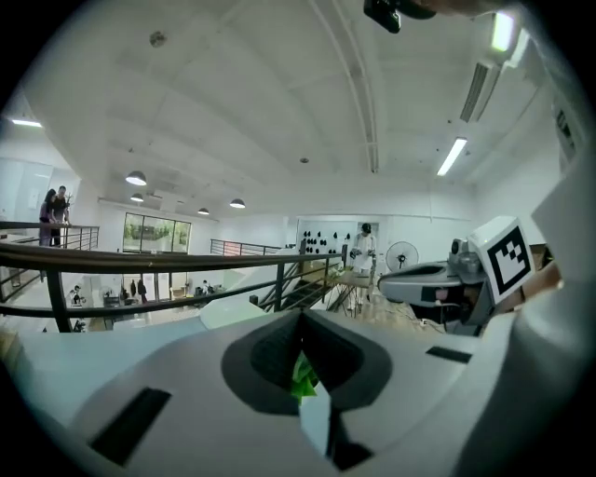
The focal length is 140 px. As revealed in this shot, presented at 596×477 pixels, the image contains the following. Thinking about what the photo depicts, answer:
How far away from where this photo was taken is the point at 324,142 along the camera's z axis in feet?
8.98

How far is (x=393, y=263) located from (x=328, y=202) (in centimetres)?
228.4

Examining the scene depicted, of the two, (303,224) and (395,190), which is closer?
(395,190)

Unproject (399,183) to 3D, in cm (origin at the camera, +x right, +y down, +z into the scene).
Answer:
(257.7, -139.0, 294.6)

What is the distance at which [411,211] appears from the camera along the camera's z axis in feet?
9.25

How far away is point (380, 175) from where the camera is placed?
3.17m

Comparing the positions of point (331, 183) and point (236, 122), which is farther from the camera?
point (331, 183)

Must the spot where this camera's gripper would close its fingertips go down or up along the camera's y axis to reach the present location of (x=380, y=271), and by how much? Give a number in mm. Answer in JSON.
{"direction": "down", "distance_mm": 916}

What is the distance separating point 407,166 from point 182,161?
250.77 inches

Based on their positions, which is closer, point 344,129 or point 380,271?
point 344,129

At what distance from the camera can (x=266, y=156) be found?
11.239 ft

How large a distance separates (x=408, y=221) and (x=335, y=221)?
2.60m

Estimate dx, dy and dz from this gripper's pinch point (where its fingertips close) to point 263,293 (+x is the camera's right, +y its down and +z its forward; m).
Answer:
(-0.803, 1.188, 2.935)

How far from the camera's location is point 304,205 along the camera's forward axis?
13.635 feet

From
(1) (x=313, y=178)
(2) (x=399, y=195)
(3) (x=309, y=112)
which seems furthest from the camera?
(1) (x=313, y=178)

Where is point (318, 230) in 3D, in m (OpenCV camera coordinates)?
(0.818, -0.340, 5.610)

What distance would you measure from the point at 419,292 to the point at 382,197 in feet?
12.49

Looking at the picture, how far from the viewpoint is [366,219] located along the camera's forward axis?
457.3cm

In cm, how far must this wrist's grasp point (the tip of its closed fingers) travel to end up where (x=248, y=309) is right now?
53.9

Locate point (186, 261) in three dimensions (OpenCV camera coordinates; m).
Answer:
(-0.513, 0.104, 0.545)

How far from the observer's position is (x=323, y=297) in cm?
238.9

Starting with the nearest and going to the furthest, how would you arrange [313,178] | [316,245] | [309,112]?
[309,112] < [313,178] < [316,245]

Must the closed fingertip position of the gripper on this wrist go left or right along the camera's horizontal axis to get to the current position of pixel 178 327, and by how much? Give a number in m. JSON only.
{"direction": "left", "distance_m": 0.434}

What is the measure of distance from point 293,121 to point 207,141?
2.21 metres

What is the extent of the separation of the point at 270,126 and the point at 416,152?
10.290ft

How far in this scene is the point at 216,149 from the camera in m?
3.04

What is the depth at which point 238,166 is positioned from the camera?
3.85 metres
